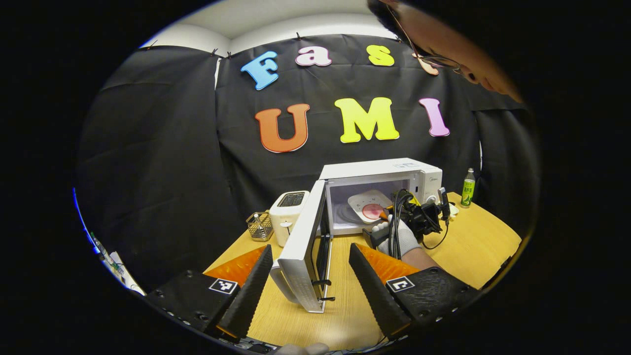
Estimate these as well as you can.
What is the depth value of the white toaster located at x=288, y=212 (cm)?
44.3
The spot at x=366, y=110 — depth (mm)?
751
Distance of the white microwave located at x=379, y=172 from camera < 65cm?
Yes
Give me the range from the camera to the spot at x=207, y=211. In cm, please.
69.4
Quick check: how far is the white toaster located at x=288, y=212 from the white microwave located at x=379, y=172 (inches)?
11.5
